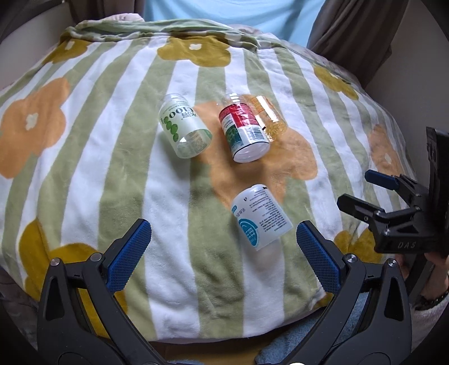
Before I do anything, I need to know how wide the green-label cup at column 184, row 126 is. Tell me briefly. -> It measures about 5.7 cm.
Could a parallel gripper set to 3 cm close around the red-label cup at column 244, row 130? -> No.
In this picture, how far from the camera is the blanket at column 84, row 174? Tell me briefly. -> 21.6 cm.
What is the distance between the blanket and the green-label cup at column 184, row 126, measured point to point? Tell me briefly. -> 18.8 cm
